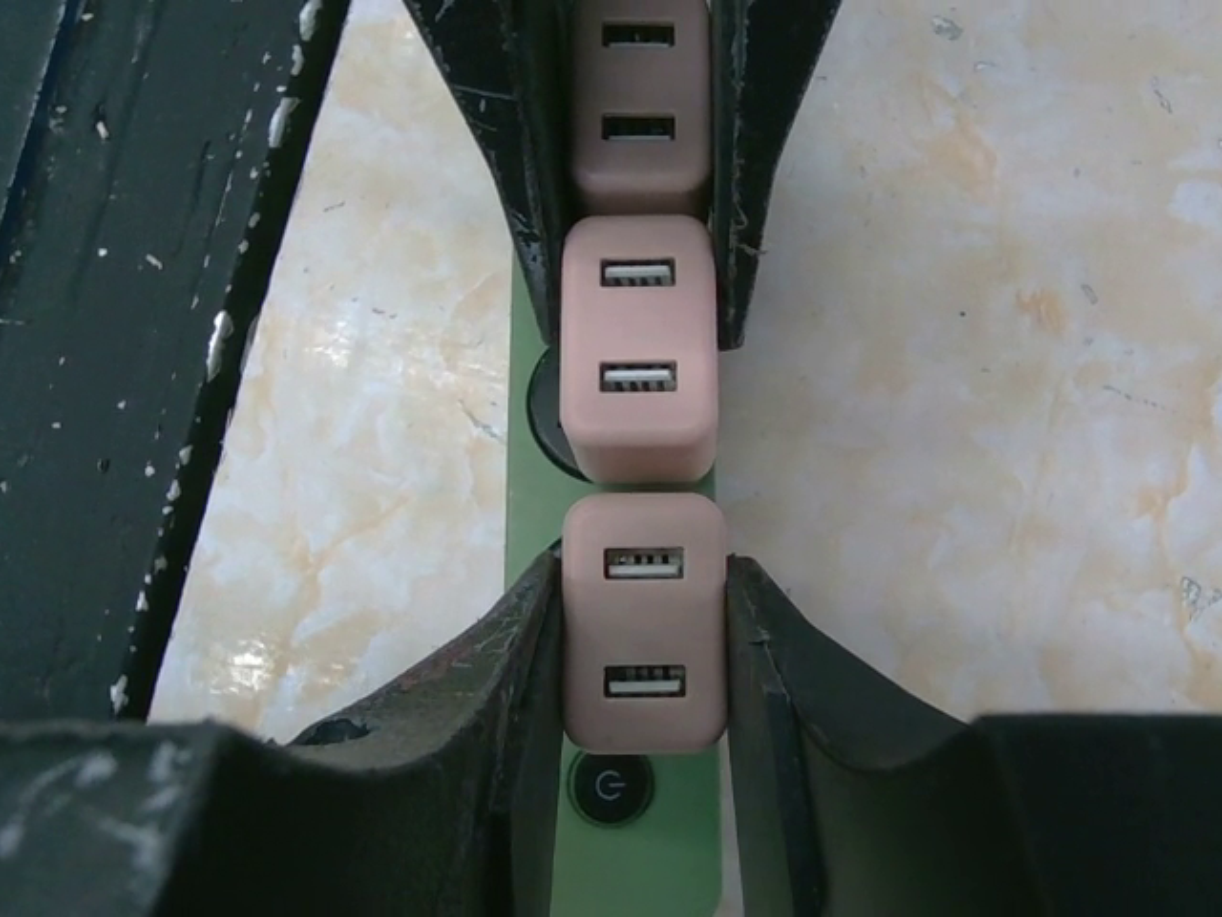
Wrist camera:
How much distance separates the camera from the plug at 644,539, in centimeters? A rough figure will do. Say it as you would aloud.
Thirteen centimetres

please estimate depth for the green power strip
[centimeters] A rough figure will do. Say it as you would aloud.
Seventeen centimetres

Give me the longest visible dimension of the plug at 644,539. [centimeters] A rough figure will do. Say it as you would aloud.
Four centimetres

